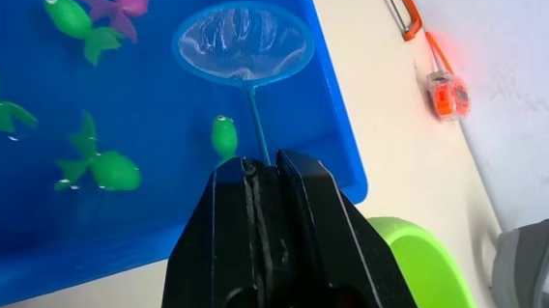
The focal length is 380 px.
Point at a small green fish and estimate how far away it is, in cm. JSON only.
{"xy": [223, 137], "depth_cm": 21.3}
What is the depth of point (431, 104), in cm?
51.0
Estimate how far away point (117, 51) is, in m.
0.204
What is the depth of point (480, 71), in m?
0.549
